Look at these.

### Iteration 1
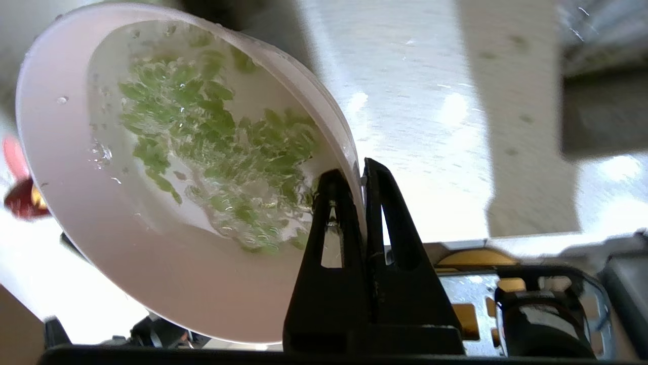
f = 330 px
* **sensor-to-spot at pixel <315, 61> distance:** 13.0 inches.
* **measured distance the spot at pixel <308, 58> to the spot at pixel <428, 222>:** 9.0 inches.
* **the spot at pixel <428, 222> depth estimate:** 15.1 inches.

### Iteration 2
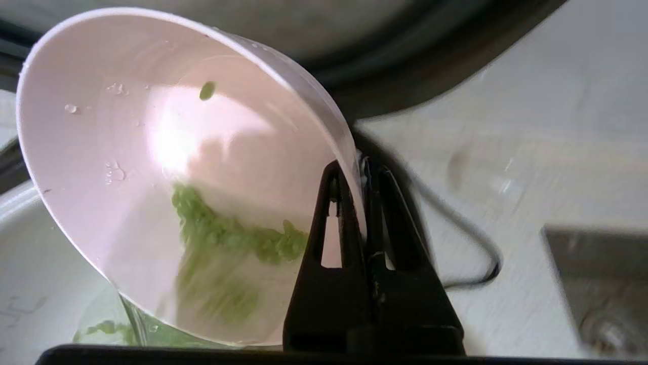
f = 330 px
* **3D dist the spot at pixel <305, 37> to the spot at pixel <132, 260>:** 8.3 inches.
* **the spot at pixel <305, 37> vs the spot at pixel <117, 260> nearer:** The spot at pixel <117, 260>.
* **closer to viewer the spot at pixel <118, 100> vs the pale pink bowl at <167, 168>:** The spot at pixel <118, 100>.
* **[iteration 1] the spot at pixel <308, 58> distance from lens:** 12.9 inches.
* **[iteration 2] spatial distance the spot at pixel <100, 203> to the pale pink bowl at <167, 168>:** 1.6 inches.
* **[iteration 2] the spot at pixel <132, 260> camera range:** 7.1 inches.
